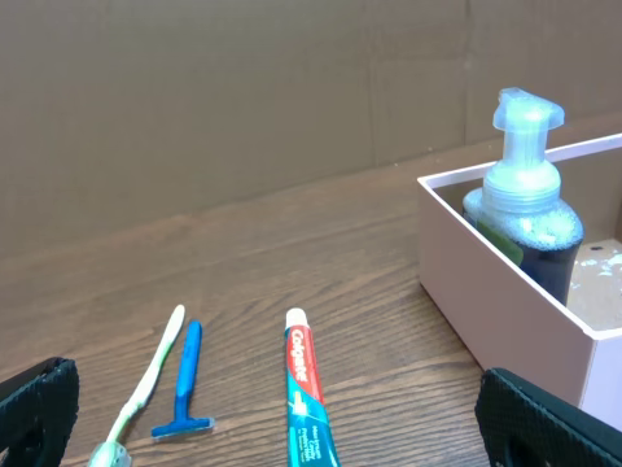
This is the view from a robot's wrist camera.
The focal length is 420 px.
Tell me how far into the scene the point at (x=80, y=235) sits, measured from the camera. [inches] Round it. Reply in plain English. The camera is separated from the point at (x=80, y=235) by 23 inches.
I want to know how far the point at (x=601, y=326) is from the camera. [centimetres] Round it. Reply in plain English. Looking through the camera, the point at (x=601, y=326) is about 32 centimetres away.
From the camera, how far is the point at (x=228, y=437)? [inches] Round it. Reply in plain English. Along the camera's viewing axis, the point at (x=228, y=437) is 11 inches out.
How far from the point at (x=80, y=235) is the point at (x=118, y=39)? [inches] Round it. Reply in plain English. The direct distance between the point at (x=118, y=39) and the point at (x=80, y=235) works out to 11 inches.
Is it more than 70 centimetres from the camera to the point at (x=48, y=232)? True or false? False
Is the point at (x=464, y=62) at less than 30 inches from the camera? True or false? True
